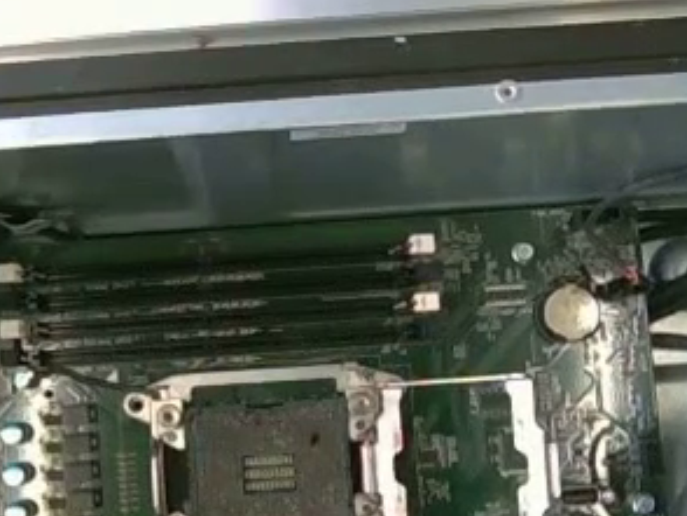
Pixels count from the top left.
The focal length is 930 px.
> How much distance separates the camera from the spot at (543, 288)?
I'd say 0.350 m.
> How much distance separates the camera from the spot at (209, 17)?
I'd say 0.384 m.
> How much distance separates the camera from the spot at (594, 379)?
I'd say 0.346 m.
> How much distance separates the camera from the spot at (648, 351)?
I'd say 0.350 m.
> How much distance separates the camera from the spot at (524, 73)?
I'd say 0.205 m.
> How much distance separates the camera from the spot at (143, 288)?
I'd say 0.338 m.
